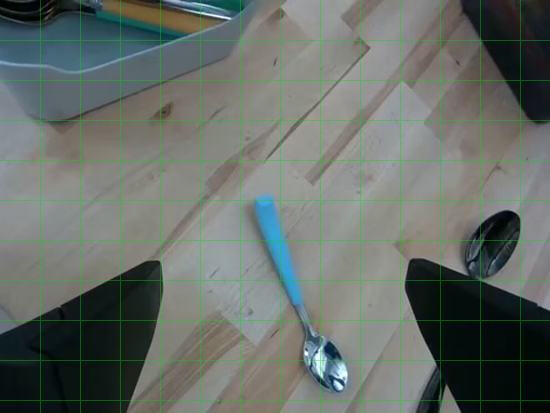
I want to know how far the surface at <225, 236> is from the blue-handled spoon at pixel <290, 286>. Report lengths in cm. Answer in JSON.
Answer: {"result_cm": 6.3}
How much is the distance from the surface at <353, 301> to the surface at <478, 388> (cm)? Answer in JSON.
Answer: {"result_cm": 23.1}
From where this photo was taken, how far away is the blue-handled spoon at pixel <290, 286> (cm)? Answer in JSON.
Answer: {"result_cm": 28.6}
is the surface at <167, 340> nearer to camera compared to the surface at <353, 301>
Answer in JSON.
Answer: {"result": true}
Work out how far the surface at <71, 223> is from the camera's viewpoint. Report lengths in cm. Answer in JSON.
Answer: {"result_cm": 24.7}
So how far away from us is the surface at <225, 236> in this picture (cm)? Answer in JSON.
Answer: {"result_cm": 28.2}
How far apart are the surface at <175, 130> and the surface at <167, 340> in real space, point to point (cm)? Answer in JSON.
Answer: {"result_cm": 15.6}
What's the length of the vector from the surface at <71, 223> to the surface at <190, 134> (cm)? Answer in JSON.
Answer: {"result_cm": 10.9}
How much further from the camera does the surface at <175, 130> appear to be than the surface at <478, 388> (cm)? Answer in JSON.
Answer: {"result_cm": 20.5}
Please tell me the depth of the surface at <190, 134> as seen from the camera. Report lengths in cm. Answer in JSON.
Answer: {"result_cm": 29.0}
